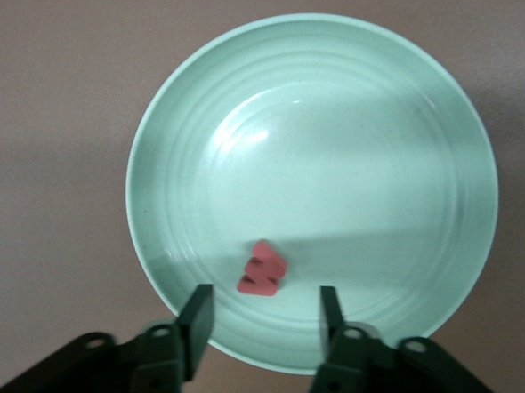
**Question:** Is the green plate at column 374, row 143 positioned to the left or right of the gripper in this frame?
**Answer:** right

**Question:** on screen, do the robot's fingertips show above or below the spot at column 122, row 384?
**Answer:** above

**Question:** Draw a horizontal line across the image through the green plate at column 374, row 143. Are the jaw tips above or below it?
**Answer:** below

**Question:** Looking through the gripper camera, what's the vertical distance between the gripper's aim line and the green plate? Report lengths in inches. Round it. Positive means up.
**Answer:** +3

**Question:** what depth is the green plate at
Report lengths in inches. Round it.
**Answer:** 8

